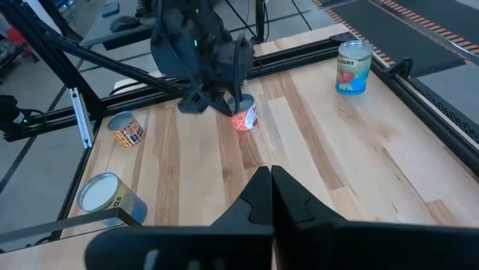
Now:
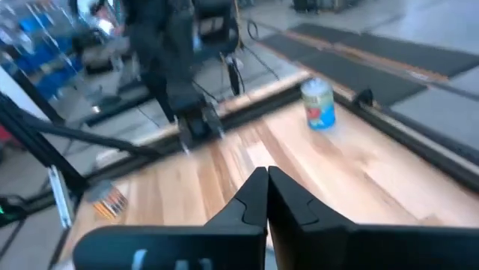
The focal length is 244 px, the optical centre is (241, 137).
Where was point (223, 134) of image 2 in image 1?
[245, 81]
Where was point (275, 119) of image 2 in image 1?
[302, 75]
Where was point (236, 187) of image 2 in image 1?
[253, 137]
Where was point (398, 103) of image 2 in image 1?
[428, 74]
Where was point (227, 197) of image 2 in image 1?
[243, 146]
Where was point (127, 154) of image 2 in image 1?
[146, 87]
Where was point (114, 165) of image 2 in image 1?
[133, 95]
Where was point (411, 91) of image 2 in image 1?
[446, 63]
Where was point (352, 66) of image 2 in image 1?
[389, 23]
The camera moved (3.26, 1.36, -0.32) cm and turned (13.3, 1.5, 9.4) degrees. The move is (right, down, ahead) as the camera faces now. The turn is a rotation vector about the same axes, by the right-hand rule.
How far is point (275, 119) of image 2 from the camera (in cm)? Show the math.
In image 1: (302, 75)
Lens distortion: small
Without the rotation = (302, 75) rotated by (-13.3, -1.5, -9.4) degrees = (287, 125)
Shift in x = 287 - 275 = 12 px
Pixels from centre = 287 - 241 = 46 px
Depth = (focal length * move right - pixels from centre * move ahead) / shift = (244 * 3.26 - 46 * (-0.32)) / 12 = (795.44 - (-14.72)) / 12 = 810.16 / 12 = 67.5 cm
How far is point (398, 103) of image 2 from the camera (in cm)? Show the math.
In image 1: (428, 74)
Lens distortion: small
Without the rotation = (428, 74) rotated by (-13.3, -1.5, -9.4) degrees = (403, 105)
Shift in x = 403 - 398 = 5 px, too small to triangulate
Depth ~ 194.9 cm
